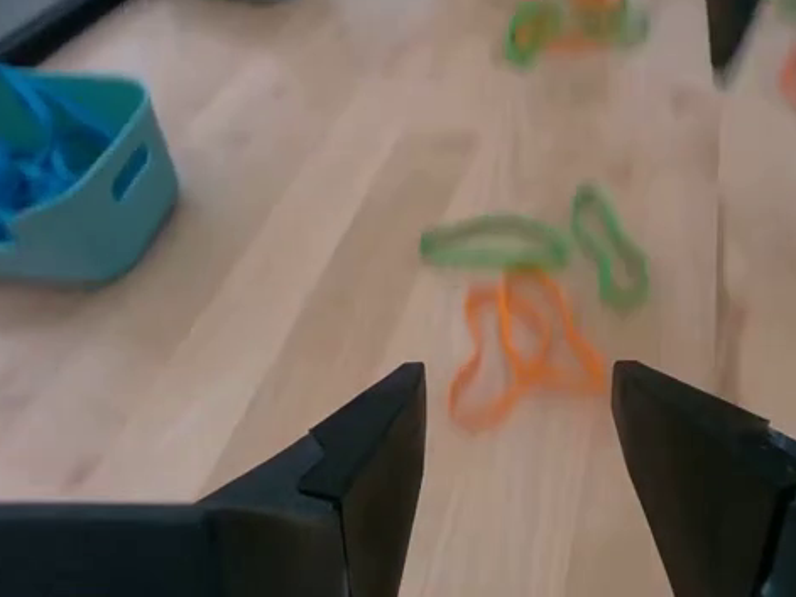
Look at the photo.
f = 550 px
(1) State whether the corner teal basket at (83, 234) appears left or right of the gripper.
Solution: Going by the photo, left.
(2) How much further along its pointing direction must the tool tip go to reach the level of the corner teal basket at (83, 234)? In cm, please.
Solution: The corner teal basket at (83, 234) is 14 cm ahead.
